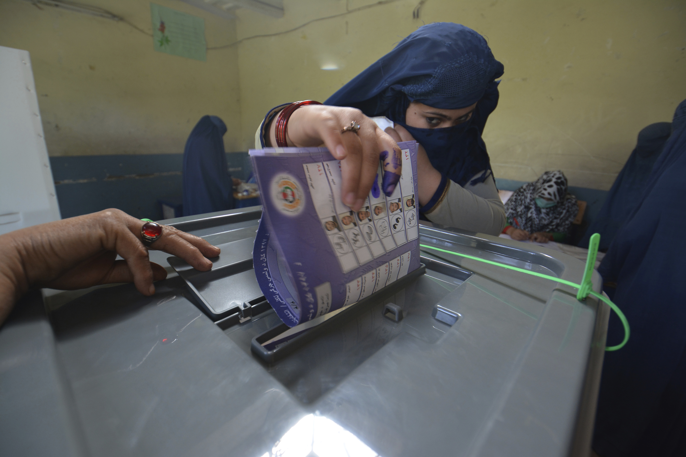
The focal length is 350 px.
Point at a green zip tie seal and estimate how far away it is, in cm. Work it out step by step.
Position in the image: (582, 286)
Opposite edges: (419, 245), (627, 321)
Size in the image = √((627 − 419)² + (321 − 245)²) = 221 px
Real size ≈ 20.8 cm
Depth = focal length × real size ÷ size in the image = 350 × 20.8 ÷ 221 = 32.9 cm
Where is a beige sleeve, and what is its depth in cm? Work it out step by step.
Position in the image: (470, 207)
Opposite edges: (424, 213), (504, 209)
Size in the image = √((504 − 424)² + (213 − 209)²) = 80 px
Real size ≈ 14.3 cm
Depth = focal length × real size ÷ size in the image = 350 × 14.3 ÷ 80 = 62.6 cm
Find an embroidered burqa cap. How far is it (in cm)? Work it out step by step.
Position in the image: (434, 85)
Opposite edges: (390, 51), (489, 161)
Size in the image = √((489 − 390)² + (161 − 51)²) = 148 px
Real size ≈ 25.3 cm
Depth = focal length × real size ÷ size in the image = 350 × 25.3 ÷ 148 = 59.8 cm
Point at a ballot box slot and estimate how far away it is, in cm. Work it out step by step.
Position in the image: (352, 331)
Opposite edges: (262, 364), (470, 275)
Size in the image = √((470 − 262)² + (364 − 275)²) = 226 px
Real size ≈ 20.5 cm
Depth = focal length × real size ÷ size in the image = 350 × 20.5 ÷ 226 = 31.7 cm
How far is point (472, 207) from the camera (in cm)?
62.6
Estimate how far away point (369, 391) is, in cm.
24.1
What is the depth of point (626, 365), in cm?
76.2
